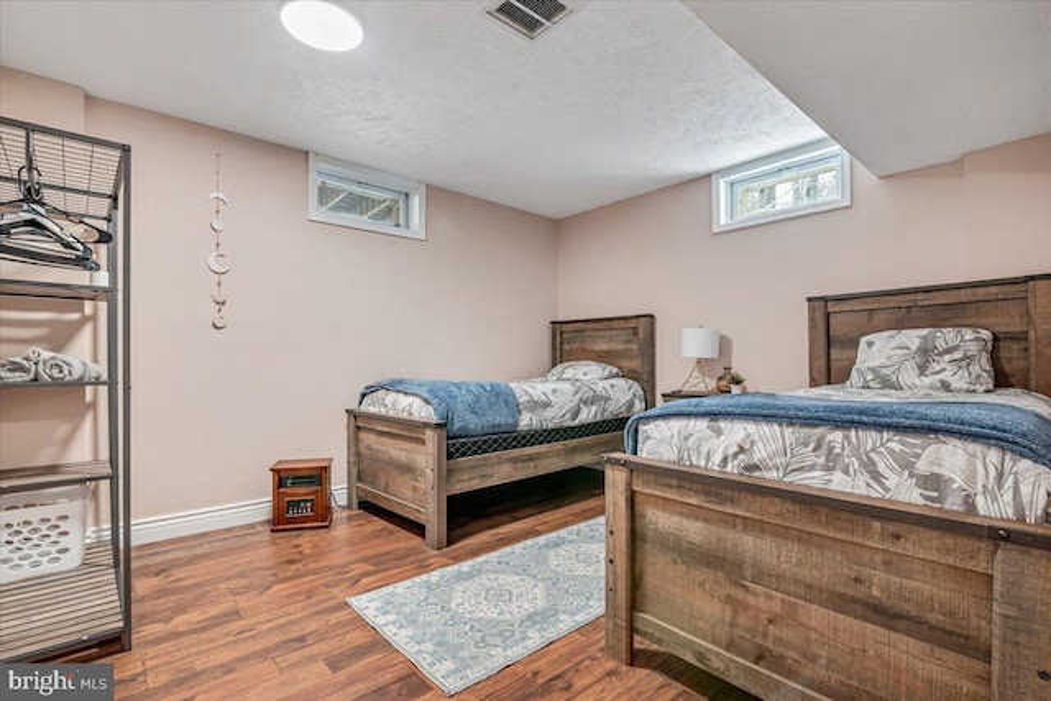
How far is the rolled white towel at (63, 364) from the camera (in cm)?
185.4
